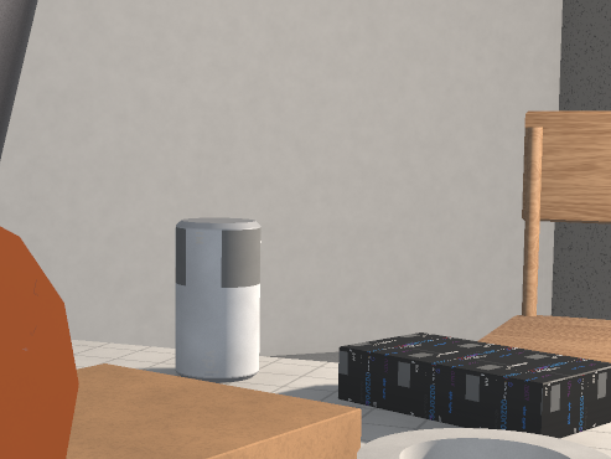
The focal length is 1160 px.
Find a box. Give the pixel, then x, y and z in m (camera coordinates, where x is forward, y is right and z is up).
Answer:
(480,383), at (0.749, 0.112, -0.099)

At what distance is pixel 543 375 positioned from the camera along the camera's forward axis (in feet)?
2.436

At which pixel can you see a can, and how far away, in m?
(217, 299), 0.876 m

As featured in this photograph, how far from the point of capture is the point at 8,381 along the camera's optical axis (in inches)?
11.20

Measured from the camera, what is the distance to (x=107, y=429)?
598mm

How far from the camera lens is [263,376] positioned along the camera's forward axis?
0.911 metres

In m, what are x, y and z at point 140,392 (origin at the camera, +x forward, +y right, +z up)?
(0.686, -0.098, -0.097)

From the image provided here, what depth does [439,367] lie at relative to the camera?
2.530 ft

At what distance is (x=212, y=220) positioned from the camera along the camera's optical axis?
90.6 cm

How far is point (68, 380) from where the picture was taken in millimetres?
300

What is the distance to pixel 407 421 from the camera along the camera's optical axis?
2.543 feet
